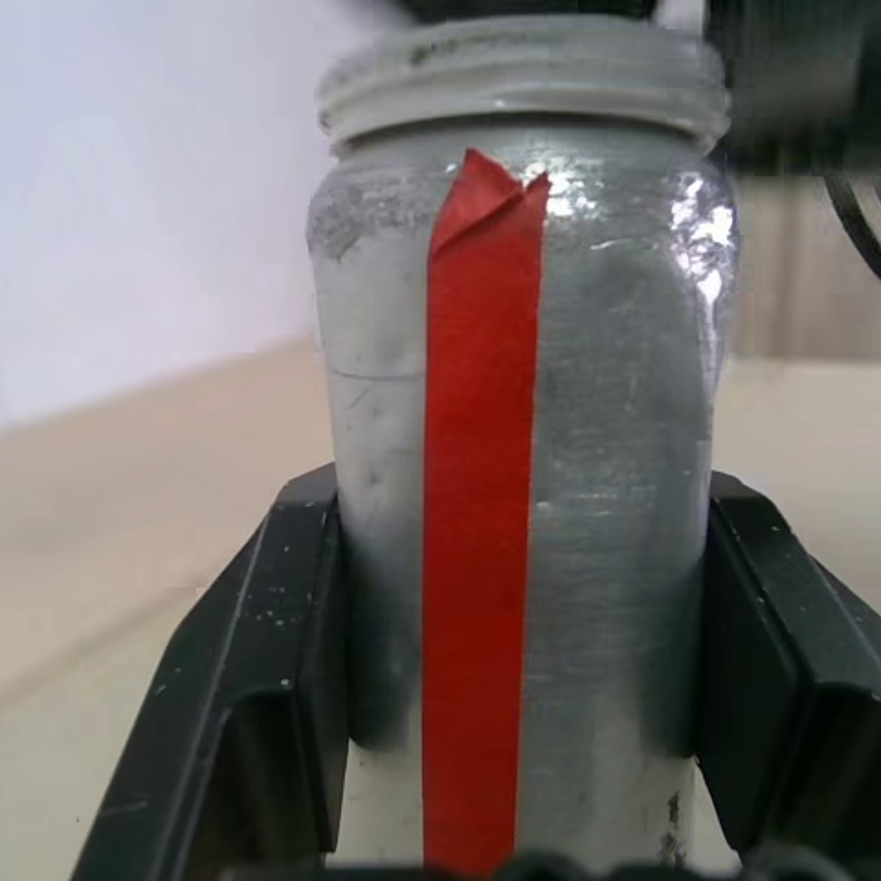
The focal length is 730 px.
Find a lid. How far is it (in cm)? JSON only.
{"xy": [588, 65], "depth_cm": 5.9}
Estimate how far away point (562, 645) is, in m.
0.066
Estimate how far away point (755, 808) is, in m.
0.065
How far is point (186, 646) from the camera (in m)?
0.063
